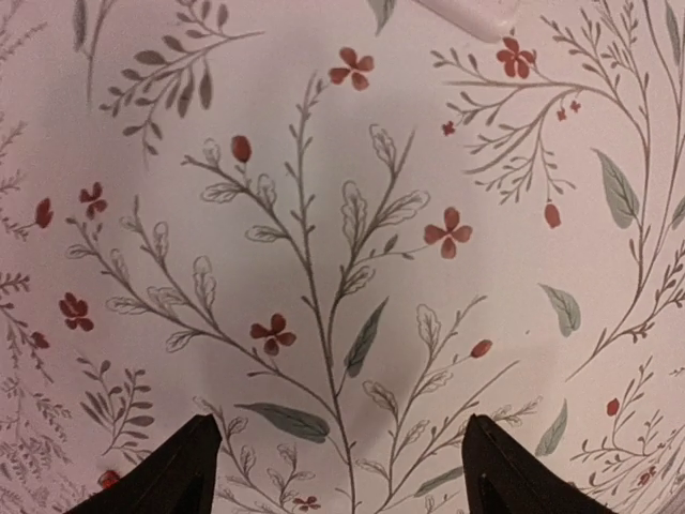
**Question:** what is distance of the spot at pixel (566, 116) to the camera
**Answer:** 9.4 centimetres.

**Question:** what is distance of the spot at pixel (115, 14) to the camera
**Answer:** 8.7 centimetres.

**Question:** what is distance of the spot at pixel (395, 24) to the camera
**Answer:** 8.9 centimetres.

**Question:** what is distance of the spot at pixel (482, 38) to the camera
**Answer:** 8.9 centimetres.

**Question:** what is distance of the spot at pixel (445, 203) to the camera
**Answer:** 10.2 centimetres.

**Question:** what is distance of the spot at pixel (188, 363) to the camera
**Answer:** 11.6 centimetres.

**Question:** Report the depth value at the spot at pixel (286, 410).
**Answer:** 12.0 centimetres.

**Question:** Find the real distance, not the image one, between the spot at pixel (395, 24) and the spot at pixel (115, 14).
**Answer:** 9.1 centimetres.

